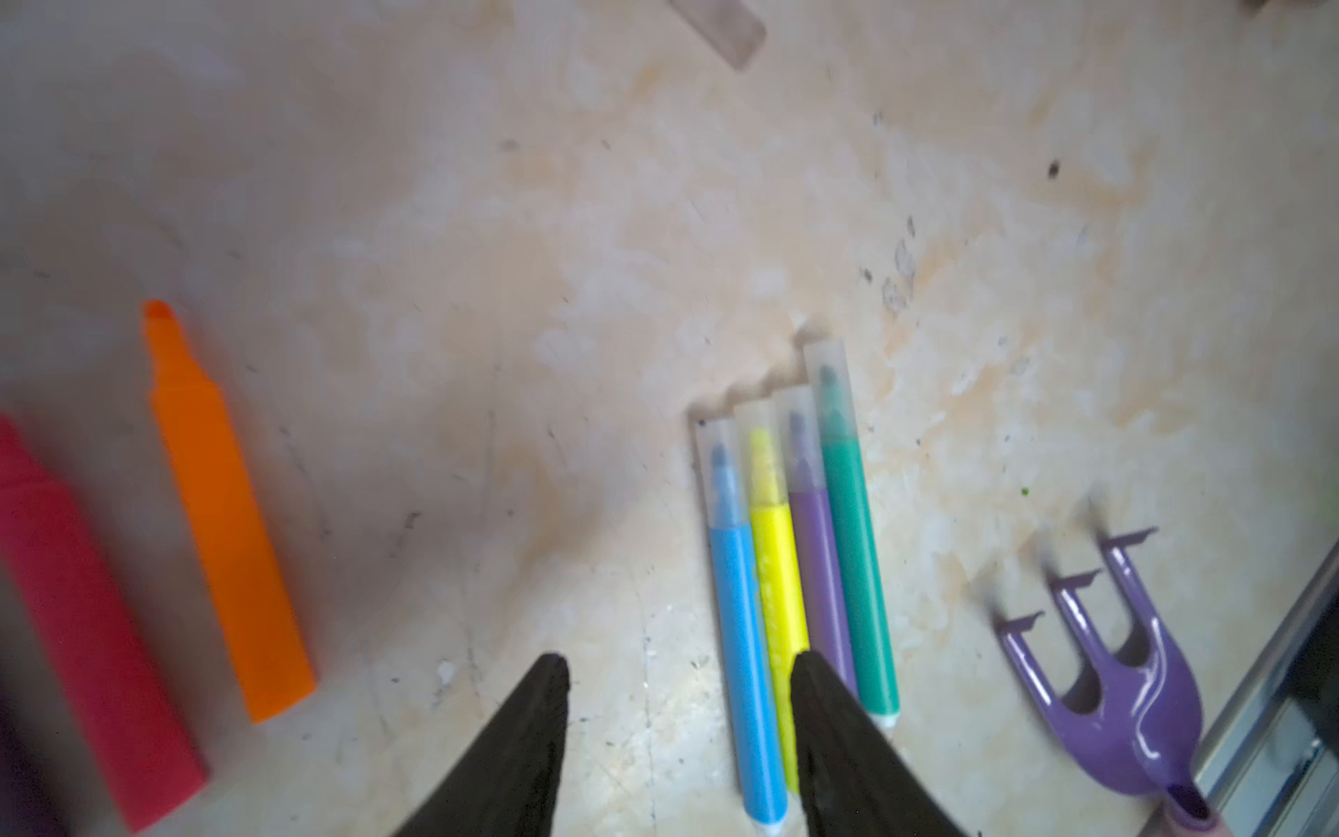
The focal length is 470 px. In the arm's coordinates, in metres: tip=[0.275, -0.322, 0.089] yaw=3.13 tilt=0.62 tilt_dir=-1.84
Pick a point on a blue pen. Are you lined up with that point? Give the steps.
Blue pen: pixel (718, 437)
Going straight down, the gripper lands at: (638, 595)
Error right in the image ~ 0.026 m
Error up in the image ~ 0.051 m
Image right, in the arm's axes = (cos(yaw), sin(yaw)) = (cos(3.13), sin(3.13)) = (-1.000, 0.012)
Image up, in the arm's axes = (-sin(yaw), cos(yaw)) = (-0.012, -1.000)
Move = error right * image right + error up * image up = 0.026 * (-1.000, 0.012) + 0.051 * (-0.012, -1.000) = (-0.027, -0.051) m
Goal = tip + move = (0.275, -0.322) + (-0.027, -0.051) = (0.248, -0.373) m
Length of the move = sqrt((-0.027)**2 + (-0.051)**2) = 0.058 m
Lined up (within 0.02 m)? 0.058 >= 0.02, so no
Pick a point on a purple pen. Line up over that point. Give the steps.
Purple pen: pixel (811, 513)
Going straight down, the gripper lands at: (638, 595)
Error right in the image ~ 0.060 m
Error up in the image ~ 0.027 m
Image right, in the arm's axes = (cos(yaw), sin(yaw)) = (cos(3.13), sin(3.13)) = (-1.000, 0.012)
Image up, in the arm's axes = (-sin(yaw), cos(yaw)) = (-0.012, -1.000)
Move = error right * image right + error up * image up = 0.060 * (-1.000, 0.012) + 0.027 * (-0.012, -1.000) = (-0.060, -0.026) m
Goal = tip + move = (0.275, -0.322) + (-0.060, -0.026) = (0.215, -0.348) m
Length of the move = sqrt((-0.060)**2 + (-0.026)**2) = 0.065 m
Lined up before moving (within 0.02 m)? 0.065 >= 0.02, so no
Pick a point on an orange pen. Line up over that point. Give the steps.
Orange pen: pixel (272, 667)
Going straight down, the gripper lands at: (638, 595)
Error right in the image ~ -0.108 m
Error up in the image ~ -0.013 m
Image right, in the arm's axes = (cos(yaw), sin(yaw)) = (cos(3.13), sin(3.13)) = (-1.000, 0.012)
Image up, in the arm's axes = (-sin(yaw), cos(yaw)) = (-0.012, -1.000)
Move = error right * image right + error up * image up = -0.108 * (-1.000, 0.012) + (-0.013) * (-0.012, -1.000) = (0.108, 0.012) m
Goal = tip + move = (0.275, -0.322) + (0.108, 0.012) = (0.383, -0.310) m
Length of the move = sqrt(0.108**2 + 0.012**2) = 0.109 m
Lined up before moving (within 0.02 m)? 0.109 >= 0.02, so no
